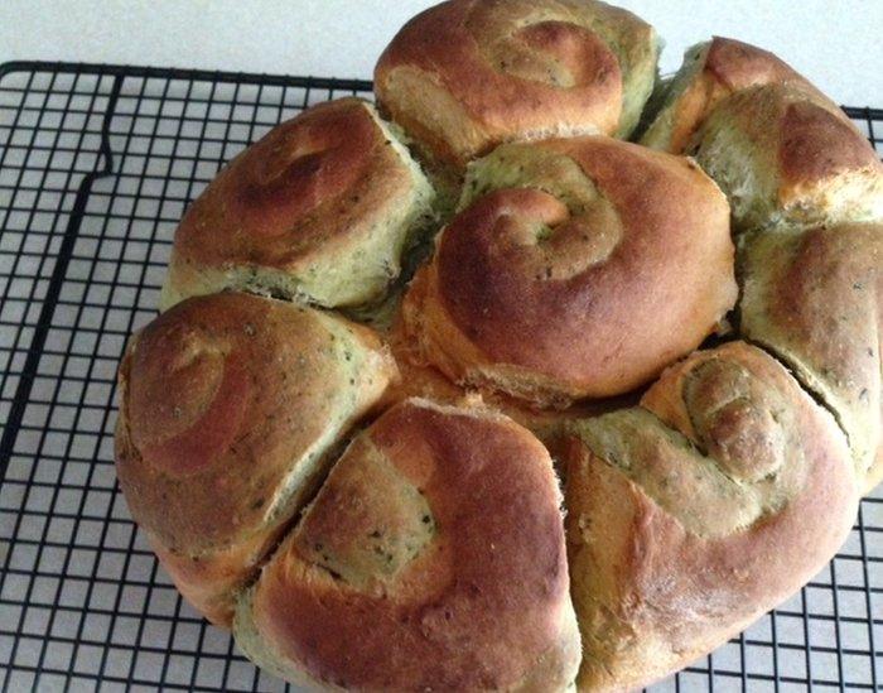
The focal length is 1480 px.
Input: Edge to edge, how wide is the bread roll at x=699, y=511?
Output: 9.7 cm
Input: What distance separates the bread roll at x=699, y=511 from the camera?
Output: 37.7 cm
